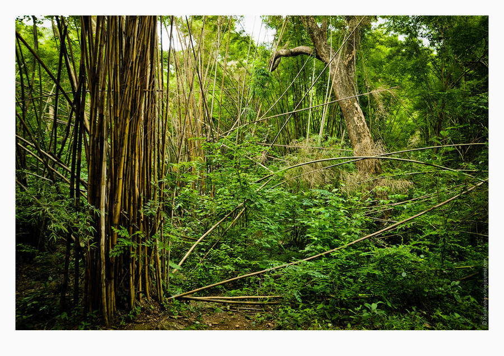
### what is distance of the bamboo stalk at 334,250 to the camera
Approx. 3.95m

